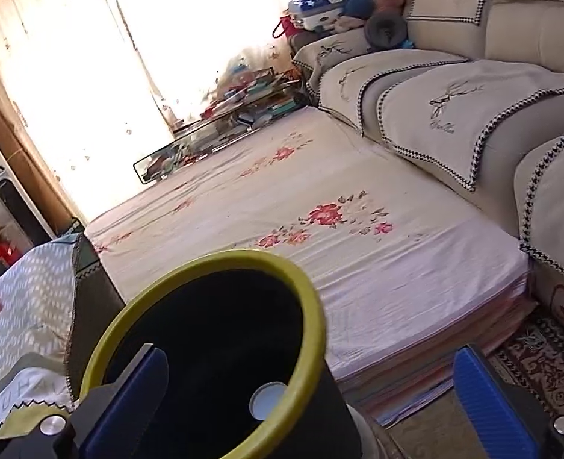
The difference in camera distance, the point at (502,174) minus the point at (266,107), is -172.2 cm.
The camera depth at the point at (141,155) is 271.2 cm.
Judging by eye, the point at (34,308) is 34.8 cm from the camera.
